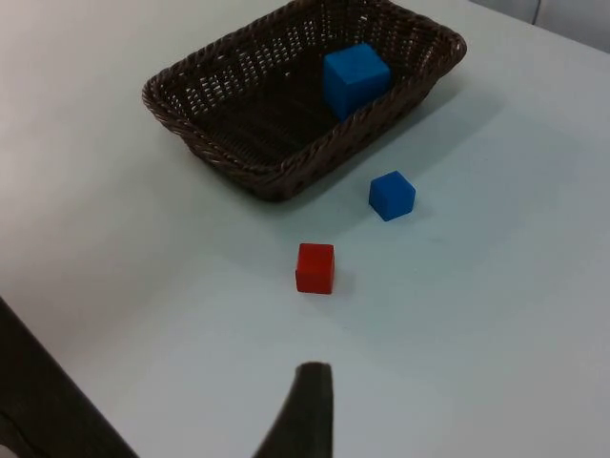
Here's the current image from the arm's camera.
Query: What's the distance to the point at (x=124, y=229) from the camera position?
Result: 52.4 cm.
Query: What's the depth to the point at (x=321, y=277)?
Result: 45.6 cm.
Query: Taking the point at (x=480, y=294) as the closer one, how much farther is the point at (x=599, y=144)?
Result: 11.5 cm.
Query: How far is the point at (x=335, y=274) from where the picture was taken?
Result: 48.6 cm.
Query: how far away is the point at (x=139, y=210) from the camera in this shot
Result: 54.0 cm.
